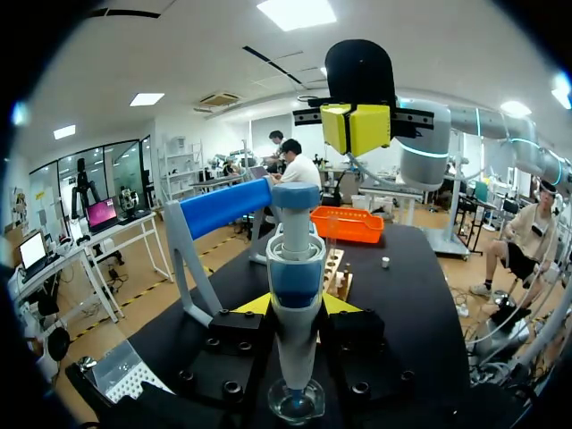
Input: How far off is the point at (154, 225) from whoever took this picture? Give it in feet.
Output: 4.6 feet
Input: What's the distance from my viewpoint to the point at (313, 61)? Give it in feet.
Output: 6.8 feet
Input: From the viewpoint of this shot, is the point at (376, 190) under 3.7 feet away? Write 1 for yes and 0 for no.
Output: 0
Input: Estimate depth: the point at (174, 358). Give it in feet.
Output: 0.8 feet
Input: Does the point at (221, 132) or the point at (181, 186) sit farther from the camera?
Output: The point at (221, 132)
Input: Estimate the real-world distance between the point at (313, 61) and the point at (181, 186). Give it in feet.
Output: 13.2 feet
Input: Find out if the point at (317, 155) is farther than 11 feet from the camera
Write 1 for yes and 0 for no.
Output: 1
